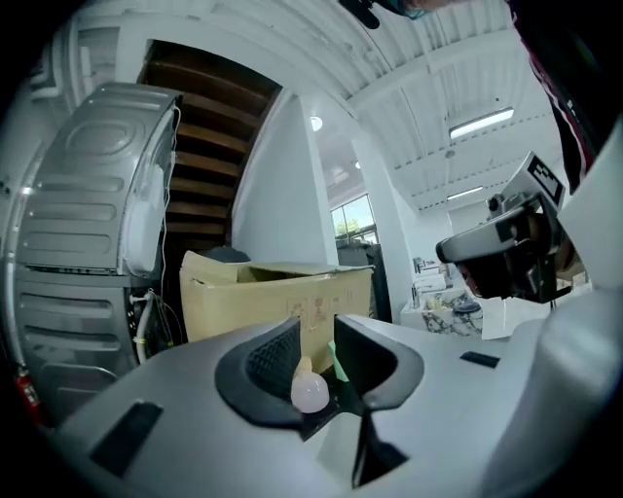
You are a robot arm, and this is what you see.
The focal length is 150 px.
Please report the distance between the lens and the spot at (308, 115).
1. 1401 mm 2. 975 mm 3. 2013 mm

2. 975 mm

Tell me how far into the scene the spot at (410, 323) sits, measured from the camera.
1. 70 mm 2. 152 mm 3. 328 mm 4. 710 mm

4. 710 mm

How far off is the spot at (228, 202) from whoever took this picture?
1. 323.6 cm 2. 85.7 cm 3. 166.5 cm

3. 166.5 cm

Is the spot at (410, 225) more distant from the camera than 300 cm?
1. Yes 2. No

1. Yes

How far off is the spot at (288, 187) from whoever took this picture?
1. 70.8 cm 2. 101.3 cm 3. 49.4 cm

2. 101.3 cm

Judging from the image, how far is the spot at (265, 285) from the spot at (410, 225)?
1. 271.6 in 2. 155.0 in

1. 271.6 in

